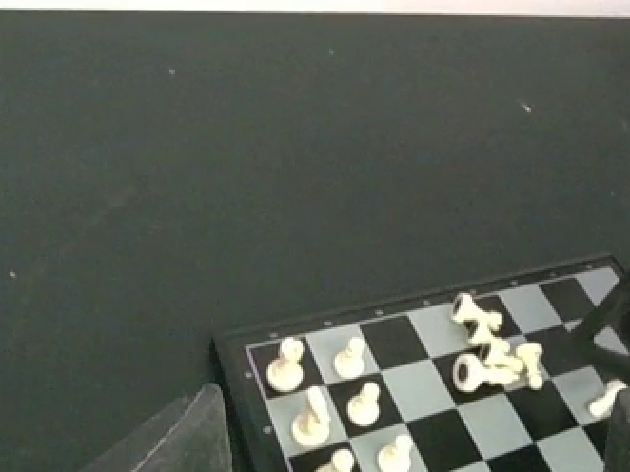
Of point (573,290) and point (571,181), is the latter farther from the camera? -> yes
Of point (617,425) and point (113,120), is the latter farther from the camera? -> yes
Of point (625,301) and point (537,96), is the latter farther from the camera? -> yes
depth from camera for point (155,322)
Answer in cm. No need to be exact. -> 42
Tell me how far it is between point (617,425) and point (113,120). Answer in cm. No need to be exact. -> 48
